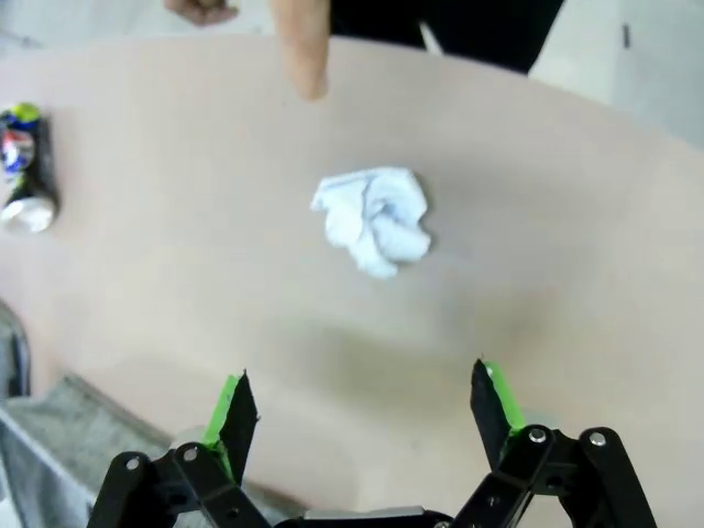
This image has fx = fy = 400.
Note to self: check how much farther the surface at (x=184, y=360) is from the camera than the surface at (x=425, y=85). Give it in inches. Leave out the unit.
2.0
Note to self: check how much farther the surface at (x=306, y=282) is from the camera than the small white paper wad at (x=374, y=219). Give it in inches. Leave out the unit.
1.4
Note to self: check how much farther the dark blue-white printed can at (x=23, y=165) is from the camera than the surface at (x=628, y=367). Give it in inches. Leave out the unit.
2.8
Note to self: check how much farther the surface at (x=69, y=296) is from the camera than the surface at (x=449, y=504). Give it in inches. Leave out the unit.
3.0
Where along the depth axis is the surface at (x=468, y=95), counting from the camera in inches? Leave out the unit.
7.5
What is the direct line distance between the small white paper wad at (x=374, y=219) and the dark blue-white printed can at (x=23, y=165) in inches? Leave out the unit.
11.7
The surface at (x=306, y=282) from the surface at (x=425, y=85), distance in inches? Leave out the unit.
5.0
